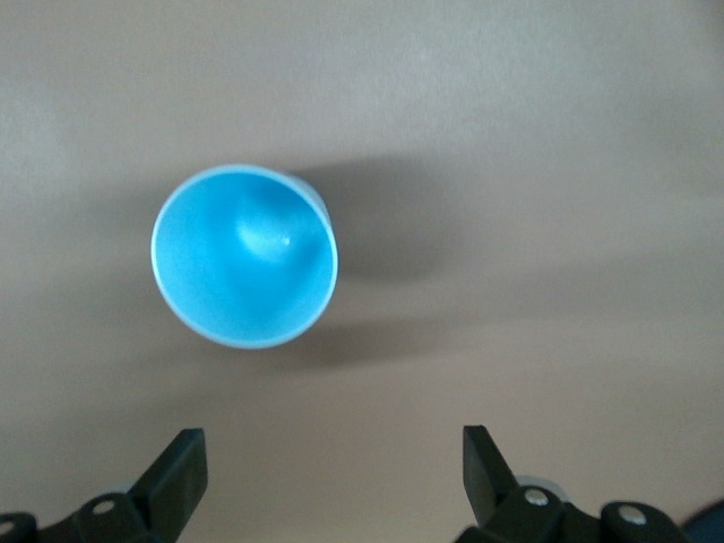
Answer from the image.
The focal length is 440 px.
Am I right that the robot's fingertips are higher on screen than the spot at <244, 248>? No
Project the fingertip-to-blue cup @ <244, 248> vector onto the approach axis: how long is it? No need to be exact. Around 10 centimetres
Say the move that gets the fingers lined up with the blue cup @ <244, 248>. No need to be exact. 6 centimetres left / 6 centimetres up
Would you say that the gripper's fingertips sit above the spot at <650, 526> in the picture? Yes
